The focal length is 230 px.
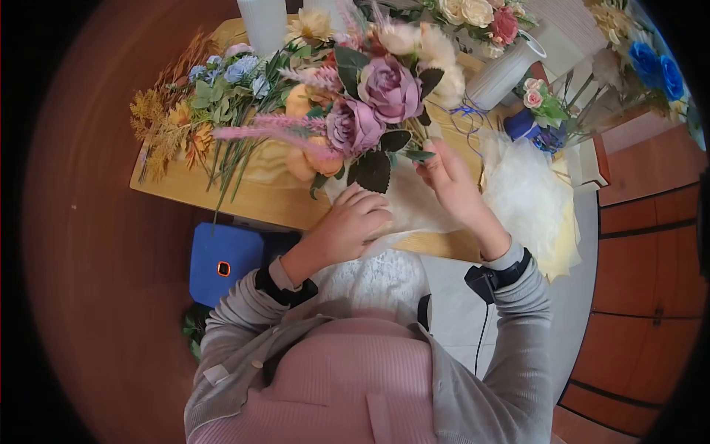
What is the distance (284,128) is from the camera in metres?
0.154

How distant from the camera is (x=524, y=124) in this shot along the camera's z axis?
0.415 metres

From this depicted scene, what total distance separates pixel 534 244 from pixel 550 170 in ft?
0.734

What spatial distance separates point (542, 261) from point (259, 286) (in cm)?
60.9

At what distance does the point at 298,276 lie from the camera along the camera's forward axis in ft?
1.032

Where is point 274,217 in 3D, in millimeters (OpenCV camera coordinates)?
(-164, -12, 367)

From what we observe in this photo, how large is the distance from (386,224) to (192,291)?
689 mm

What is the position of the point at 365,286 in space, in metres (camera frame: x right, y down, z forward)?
(-0.008, 0.129, 0.457)

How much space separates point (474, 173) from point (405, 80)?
0.351m

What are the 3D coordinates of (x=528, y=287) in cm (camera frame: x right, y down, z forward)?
(23.4, 9.3, 26.6)

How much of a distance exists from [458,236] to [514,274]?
148mm

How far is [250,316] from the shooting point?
293 mm

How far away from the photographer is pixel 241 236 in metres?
0.620

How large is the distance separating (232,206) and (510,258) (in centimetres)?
46.0

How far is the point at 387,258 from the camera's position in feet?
1.722

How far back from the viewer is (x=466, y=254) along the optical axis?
1.343 feet

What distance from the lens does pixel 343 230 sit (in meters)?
0.319

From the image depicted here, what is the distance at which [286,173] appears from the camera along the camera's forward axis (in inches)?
14.56
